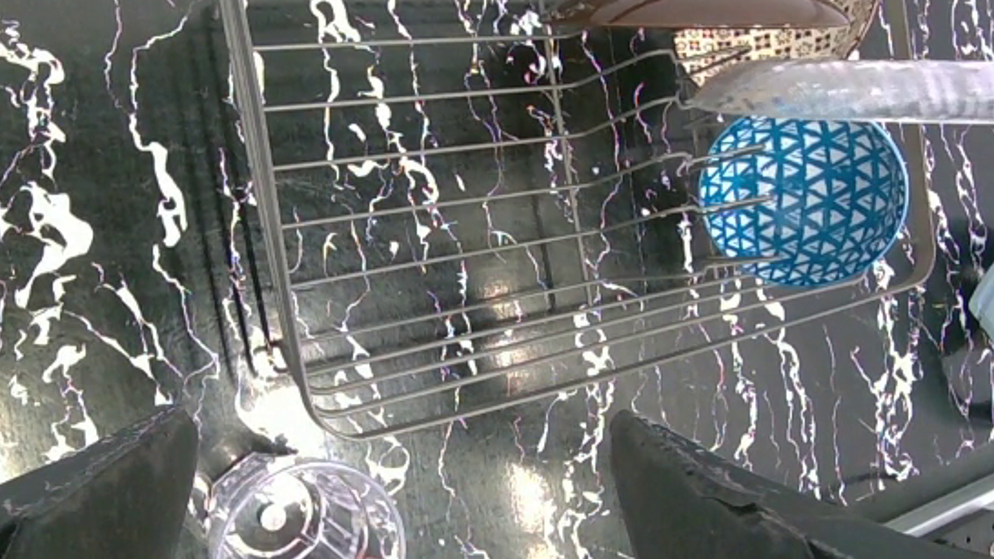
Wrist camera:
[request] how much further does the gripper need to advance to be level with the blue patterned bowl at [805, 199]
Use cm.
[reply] 28.7 centimetres
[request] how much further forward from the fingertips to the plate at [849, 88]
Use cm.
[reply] 14.8 centimetres
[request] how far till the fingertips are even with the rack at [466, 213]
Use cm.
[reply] 25.0 centimetres
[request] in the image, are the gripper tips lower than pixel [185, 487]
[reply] no
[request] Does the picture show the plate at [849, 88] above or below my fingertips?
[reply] above
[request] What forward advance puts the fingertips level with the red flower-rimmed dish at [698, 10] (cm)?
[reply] 24.9 centimetres
